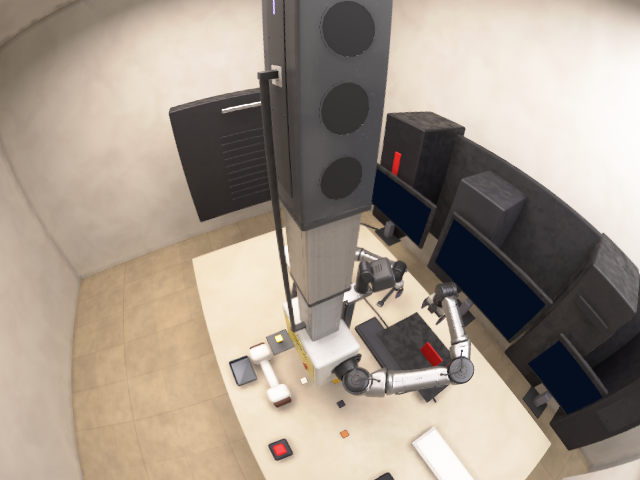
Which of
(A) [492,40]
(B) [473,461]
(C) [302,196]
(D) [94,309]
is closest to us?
(C) [302,196]

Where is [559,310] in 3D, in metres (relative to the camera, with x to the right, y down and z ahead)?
(1.108, 0.326, 0.807)

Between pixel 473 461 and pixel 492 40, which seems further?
pixel 492 40

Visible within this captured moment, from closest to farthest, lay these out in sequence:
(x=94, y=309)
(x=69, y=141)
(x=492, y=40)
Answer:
(x=492, y=40) < (x=69, y=141) < (x=94, y=309)

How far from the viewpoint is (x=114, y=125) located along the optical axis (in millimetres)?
1752

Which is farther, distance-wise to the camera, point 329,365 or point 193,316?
point 193,316

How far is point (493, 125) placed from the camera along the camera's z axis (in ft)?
4.796

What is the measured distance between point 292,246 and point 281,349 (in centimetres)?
86.0

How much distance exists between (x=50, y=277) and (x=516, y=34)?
4.666 meters

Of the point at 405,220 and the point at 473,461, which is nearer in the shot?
the point at 473,461

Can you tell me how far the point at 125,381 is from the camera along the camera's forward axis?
1636 millimetres

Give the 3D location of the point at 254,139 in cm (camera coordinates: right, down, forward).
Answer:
(-48.5, -74.4, 178.5)

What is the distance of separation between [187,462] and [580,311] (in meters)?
2.580

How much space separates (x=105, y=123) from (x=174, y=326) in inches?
81.60

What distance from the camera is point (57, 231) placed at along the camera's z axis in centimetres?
190.7

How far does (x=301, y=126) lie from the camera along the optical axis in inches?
13.00

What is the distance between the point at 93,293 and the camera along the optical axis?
2278 mm

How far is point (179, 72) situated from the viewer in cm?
179.6

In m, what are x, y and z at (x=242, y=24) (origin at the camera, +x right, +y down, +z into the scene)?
(-0.722, -2.008, 1.759)

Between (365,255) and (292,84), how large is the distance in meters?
1.133

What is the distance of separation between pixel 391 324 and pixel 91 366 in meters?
2.803

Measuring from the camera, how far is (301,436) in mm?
937

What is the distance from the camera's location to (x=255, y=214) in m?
3.291
